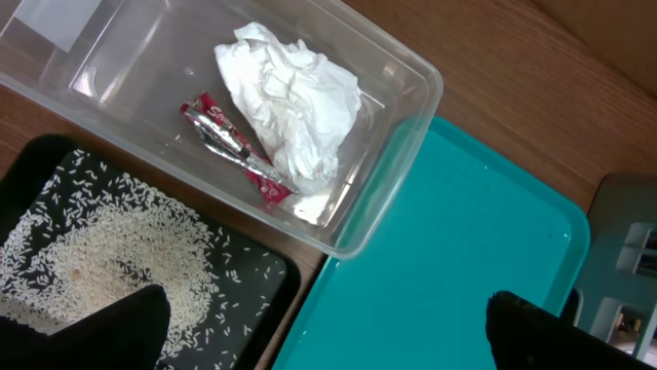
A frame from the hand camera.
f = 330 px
What distance is the surface at <83, 96> from the camera at in centimetres?
Answer: 31.7 centimetres
Please tell me the depth of the surface at <108, 40> as seen from the camera. Answer in centimetres.
Answer: 32.0 centimetres
The surface at <203, 315> is how far from the camera in centimetres?
Answer: 34.2 centimetres
